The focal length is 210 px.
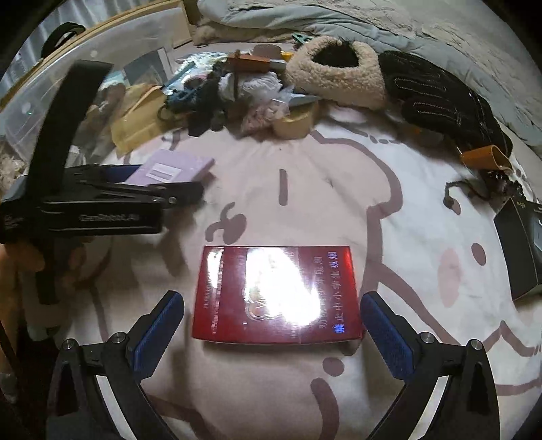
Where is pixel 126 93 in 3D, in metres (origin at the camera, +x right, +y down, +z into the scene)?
(-0.256, -0.244, 0.235)

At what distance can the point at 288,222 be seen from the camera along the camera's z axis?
0.15 meters

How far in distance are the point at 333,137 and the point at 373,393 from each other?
224 mm

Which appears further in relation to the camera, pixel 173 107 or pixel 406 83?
pixel 173 107

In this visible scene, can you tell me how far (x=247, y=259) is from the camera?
11.6 centimetres

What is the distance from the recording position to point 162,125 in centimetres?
23.8

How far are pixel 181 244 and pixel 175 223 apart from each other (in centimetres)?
2.2

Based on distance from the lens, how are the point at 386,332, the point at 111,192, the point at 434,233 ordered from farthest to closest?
the point at 434,233 > the point at 111,192 > the point at 386,332

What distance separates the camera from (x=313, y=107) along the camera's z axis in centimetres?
19.7

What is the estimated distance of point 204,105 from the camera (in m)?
0.21

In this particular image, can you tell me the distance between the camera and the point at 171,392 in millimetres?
94

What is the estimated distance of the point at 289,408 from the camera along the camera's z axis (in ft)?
0.30

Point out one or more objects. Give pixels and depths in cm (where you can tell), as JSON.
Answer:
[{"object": "glossy red box", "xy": [276, 294], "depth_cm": 10.6}, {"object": "black box", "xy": [522, 250]}, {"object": "clear bin", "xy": [43, 94]}]

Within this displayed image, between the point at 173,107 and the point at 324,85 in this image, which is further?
the point at 173,107

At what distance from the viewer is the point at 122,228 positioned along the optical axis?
3.62 inches

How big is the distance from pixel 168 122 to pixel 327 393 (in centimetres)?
34.1

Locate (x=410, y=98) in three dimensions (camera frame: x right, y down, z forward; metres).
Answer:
(0.148, -0.146, 0.155)

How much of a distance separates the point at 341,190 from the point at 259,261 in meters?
0.09
